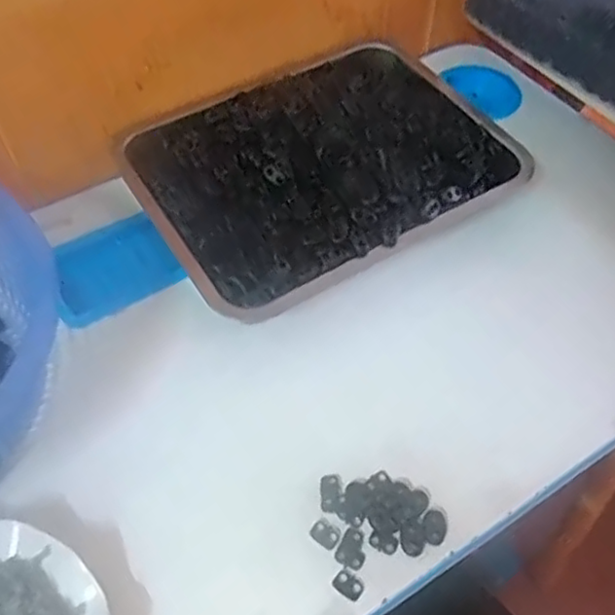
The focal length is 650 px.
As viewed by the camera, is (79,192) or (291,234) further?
(79,192)

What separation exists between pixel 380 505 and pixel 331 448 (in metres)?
0.155

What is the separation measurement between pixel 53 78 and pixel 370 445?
16.44 inches

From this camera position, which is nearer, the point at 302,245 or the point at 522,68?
the point at 302,245

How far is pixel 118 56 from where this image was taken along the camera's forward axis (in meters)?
0.550

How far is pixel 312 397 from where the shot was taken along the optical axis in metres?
0.585

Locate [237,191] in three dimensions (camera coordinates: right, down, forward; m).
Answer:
(-0.058, -0.096, 0.537)

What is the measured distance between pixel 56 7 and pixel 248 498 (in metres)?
0.420

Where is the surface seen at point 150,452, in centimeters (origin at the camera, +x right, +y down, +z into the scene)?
(-12.3, 11.4, 50.9)

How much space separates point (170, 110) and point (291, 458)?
1.087 feet

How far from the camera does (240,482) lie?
1.753 feet

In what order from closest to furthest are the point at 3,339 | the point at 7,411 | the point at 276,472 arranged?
the point at 7,411 < the point at 3,339 < the point at 276,472

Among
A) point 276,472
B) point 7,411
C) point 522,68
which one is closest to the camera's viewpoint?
point 7,411

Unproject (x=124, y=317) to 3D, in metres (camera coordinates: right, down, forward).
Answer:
(-0.151, 0.008, 0.534)

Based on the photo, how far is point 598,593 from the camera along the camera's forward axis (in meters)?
1.103

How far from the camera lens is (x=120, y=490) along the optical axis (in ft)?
1.589

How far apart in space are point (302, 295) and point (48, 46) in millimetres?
288

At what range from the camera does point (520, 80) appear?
2.292 feet

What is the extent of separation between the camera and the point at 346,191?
519mm

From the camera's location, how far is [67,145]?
0.563 metres

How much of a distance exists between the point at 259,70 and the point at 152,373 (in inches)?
12.00

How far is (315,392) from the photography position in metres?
0.586

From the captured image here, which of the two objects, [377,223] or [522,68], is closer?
[377,223]
